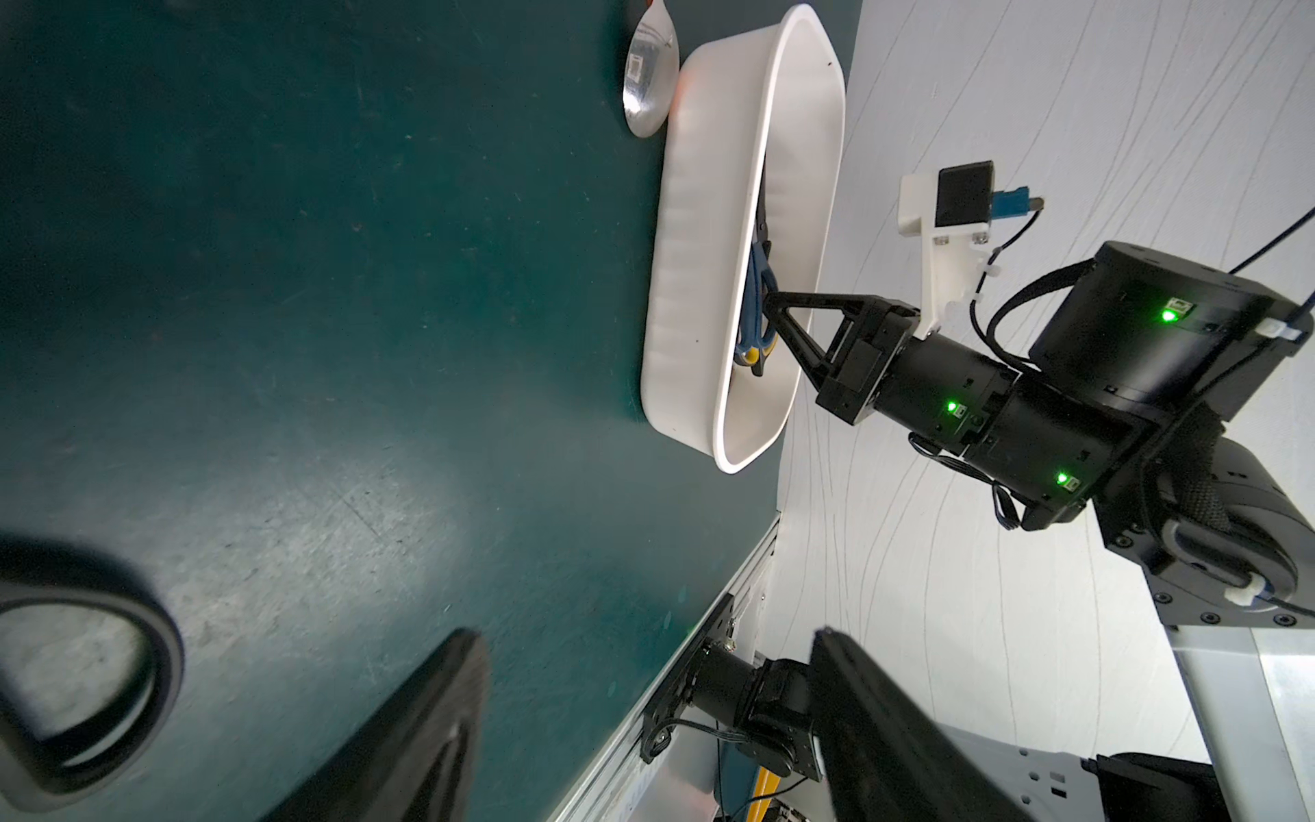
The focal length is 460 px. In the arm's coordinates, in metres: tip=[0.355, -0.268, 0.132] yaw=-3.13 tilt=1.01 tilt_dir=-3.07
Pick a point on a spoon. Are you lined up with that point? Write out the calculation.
Spoon: pixel (655, 49)
Going straight down, the gripper lands at: (351, 482)
Offset right in the picture: about 0.169 m
Offset up in the picture: about 0.139 m
Picture right, in the arm's axes = (cos(yaw), sin(yaw)) = (cos(-3.13), sin(-3.13)) = (-1.000, -0.012)
Picture up, in the arm's axes = (-sin(yaw), cos(yaw)) = (0.012, -1.000)
Move = offset right * picture right + offset up * picture up = 0.169 * (-1.000, -0.012) + 0.139 * (0.012, -1.000) = (-0.167, -0.141) m
Goal = tip + move = (0.355, -0.268) + (-0.167, -0.141) = (0.188, -0.409) m
Length of the move = sqrt((-0.167)^2 + (-0.141)^2) = 0.219 m
Lined up (within 0.02 m)? 0.219 >= 0.02, so no
